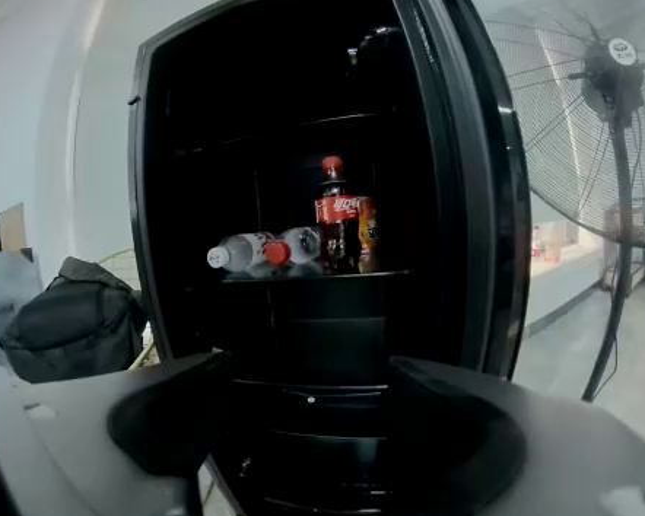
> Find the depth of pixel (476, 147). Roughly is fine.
roughly 5 inches
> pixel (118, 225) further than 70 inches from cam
no
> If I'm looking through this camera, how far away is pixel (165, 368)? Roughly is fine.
roughly 2 inches
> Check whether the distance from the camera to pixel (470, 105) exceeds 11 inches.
no
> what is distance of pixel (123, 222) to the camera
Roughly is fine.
roughly 29 inches
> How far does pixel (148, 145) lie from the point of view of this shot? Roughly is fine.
roughly 9 inches
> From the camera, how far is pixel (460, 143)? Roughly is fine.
roughly 5 inches
